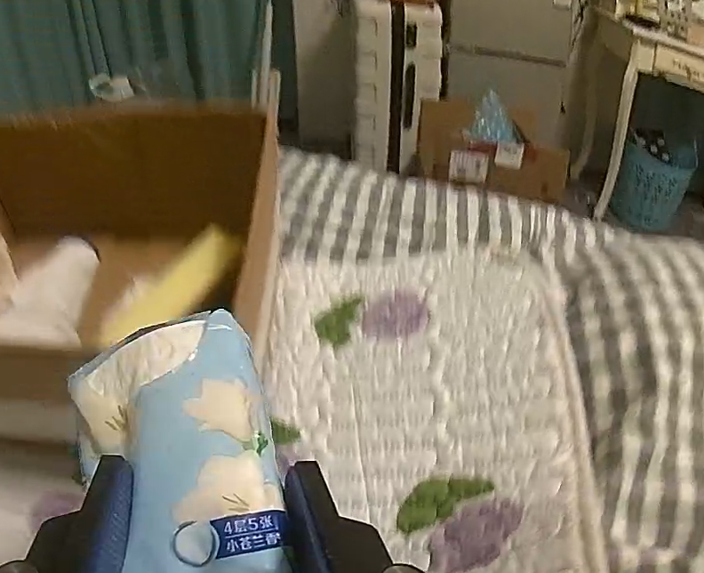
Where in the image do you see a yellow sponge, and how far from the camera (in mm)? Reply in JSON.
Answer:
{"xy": [201, 262], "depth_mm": 281}

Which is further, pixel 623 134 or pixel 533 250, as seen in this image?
pixel 623 134

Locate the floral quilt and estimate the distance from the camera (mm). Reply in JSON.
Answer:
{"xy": [432, 374], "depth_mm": 302}

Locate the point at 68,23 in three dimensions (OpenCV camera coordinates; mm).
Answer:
(-1075, -1109, 1830)

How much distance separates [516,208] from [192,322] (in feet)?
1.191

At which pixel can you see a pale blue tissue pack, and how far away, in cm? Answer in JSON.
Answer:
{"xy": [191, 472], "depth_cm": 10.6}

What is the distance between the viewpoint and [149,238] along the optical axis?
0.384 metres

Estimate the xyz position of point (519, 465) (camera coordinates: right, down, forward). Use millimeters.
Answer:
(86, 84, 252)

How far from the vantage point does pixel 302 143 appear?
2.138m

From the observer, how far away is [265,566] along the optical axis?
0.317 ft

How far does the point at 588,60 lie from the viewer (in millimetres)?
1761

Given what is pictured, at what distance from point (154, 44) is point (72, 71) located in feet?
1.178

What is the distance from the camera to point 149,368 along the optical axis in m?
0.126

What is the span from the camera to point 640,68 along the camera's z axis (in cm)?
148.3

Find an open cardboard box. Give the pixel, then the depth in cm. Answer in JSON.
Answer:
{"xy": [254, 231], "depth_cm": 24.6}

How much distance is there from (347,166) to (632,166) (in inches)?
63.57

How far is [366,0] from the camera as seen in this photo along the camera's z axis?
148.2cm

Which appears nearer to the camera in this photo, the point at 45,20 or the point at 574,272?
the point at 574,272

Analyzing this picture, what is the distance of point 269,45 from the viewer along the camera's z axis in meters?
1.923

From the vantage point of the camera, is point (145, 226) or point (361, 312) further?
point (145, 226)

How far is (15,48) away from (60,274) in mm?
1752
